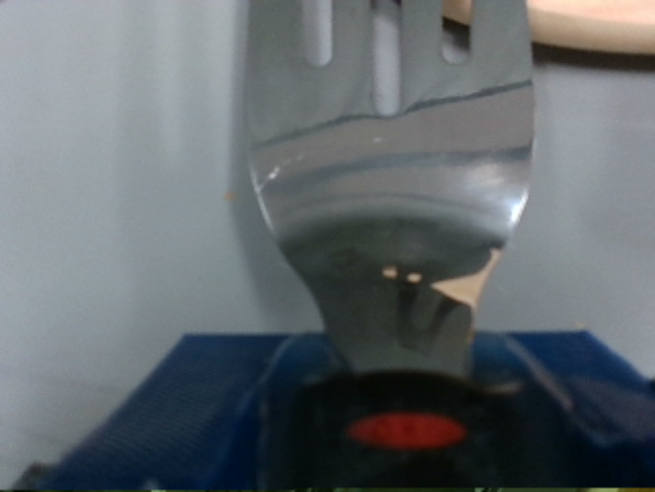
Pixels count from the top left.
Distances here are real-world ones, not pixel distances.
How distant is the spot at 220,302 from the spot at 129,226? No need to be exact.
25 mm
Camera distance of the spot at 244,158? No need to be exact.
129 mm
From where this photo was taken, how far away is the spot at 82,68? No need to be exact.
141 mm
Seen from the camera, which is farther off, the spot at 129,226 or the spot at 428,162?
The spot at 129,226
